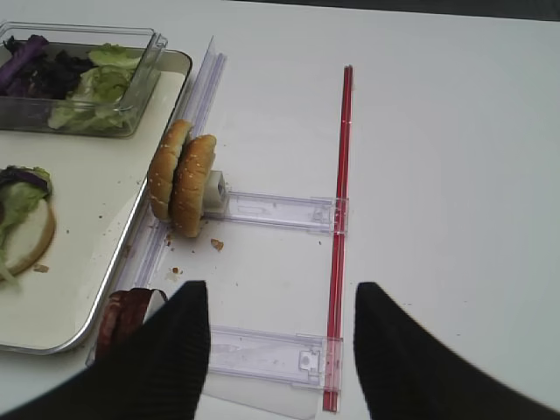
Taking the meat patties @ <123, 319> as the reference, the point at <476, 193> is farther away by 13.3 cm.
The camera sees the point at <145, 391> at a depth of 7.3 cm.
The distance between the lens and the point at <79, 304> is 34.9 cm.
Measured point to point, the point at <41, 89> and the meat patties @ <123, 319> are 31.6 cm apart.
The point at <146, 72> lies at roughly 47.0 cm from the camera.
